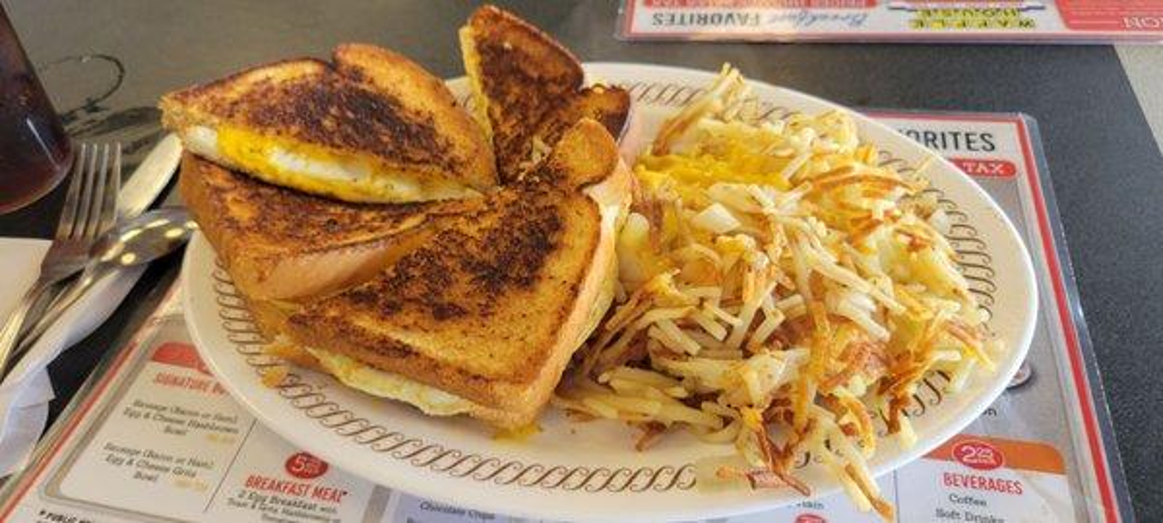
How much distance separates the camera from the sandwich half at 483,295?
approximately 36.0 cm
